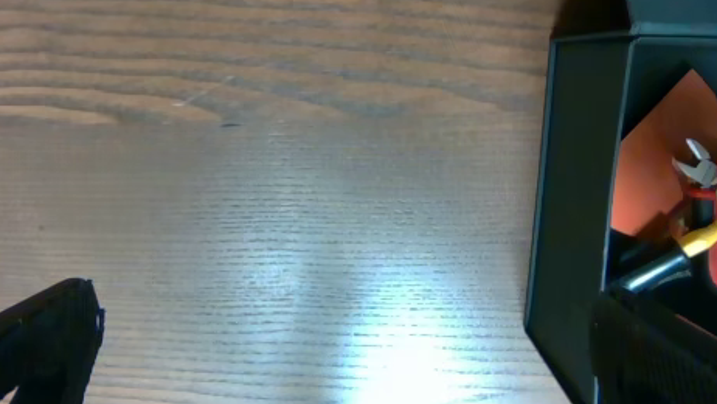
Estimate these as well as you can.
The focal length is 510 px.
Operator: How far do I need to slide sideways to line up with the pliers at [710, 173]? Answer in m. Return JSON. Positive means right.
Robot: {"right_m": 0.191}
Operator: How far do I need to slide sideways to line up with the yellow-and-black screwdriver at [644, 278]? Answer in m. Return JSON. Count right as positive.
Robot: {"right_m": 0.163}
